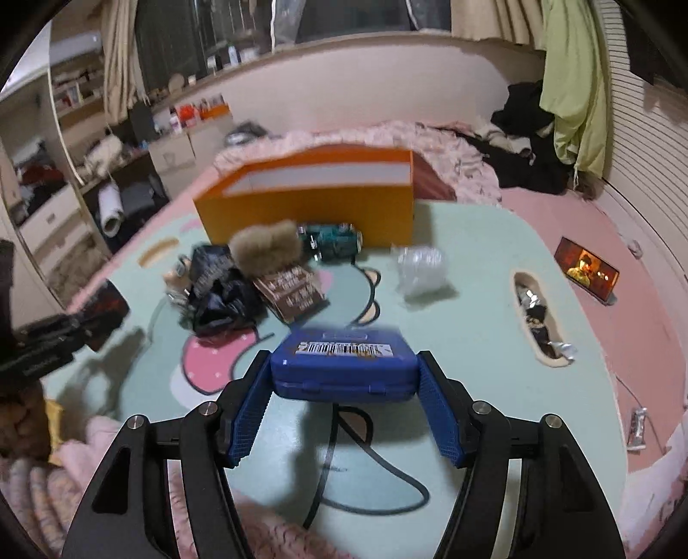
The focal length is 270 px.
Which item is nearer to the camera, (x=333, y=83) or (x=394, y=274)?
(x=394, y=274)

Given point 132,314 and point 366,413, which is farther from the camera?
point 132,314

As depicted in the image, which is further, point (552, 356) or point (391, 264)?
point (391, 264)

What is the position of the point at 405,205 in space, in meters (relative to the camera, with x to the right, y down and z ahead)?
(0.052, -0.074, 0.217)

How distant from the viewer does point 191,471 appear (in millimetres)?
44

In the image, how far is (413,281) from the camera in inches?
7.60

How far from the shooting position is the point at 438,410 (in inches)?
3.04

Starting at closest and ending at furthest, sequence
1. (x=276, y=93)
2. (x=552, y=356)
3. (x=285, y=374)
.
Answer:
(x=285, y=374)
(x=552, y=356)
(x=276, y=93)

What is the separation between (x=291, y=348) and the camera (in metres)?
0.108

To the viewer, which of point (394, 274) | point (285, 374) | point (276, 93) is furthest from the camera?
point (276, 93)

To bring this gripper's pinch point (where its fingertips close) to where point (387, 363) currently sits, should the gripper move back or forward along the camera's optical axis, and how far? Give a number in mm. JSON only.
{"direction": "back", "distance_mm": 30}

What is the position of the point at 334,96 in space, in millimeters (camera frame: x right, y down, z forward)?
(-50, -968, 1057)

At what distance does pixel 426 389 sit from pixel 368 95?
4.660 feet

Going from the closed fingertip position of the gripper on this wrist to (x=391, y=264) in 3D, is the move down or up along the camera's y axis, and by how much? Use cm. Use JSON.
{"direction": "up", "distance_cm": 6.0}

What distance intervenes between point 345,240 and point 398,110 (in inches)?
51.22

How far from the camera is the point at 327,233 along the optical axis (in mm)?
236

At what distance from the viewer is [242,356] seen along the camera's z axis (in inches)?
6.65

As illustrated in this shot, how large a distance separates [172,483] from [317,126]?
1.424m

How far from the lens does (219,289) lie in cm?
18.8

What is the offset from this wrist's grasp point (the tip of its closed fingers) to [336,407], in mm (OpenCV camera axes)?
(-6, 27, 7)

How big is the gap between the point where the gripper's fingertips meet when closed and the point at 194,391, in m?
0.107

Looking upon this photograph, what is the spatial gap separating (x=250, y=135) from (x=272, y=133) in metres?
0.114

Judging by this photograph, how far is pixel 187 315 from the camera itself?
0.672ft

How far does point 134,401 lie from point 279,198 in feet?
0.721

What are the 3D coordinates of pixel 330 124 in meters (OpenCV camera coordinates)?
(-0.074, -0.852, 1.160)

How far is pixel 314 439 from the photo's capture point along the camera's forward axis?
0.122 metres

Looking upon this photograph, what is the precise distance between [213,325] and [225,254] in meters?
0.061
